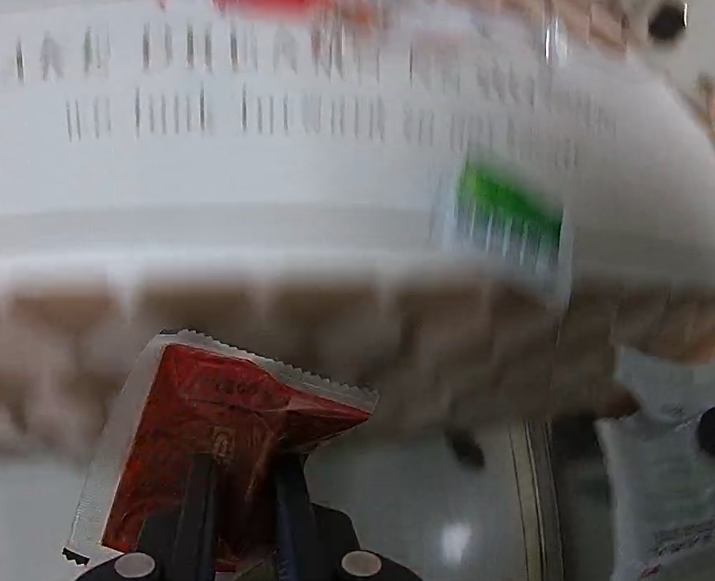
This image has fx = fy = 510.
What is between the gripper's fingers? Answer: a red packet with pale edges
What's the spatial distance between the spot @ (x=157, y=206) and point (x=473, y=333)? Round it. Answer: 23 cm.
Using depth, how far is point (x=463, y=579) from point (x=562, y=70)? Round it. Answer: 100 cm.
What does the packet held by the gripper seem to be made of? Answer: thin plastic or foil
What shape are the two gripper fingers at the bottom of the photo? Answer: long and narrow
